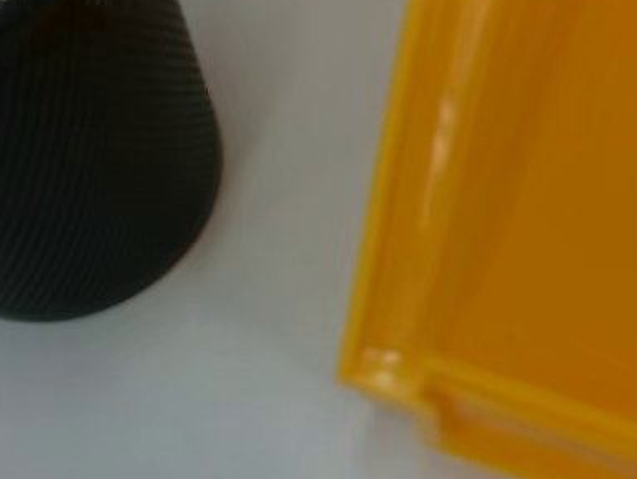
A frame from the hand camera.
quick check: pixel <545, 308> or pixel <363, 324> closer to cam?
pixel <363, 324>
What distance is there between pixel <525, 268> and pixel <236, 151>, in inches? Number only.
2.9
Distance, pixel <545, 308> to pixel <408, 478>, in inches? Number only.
1.9
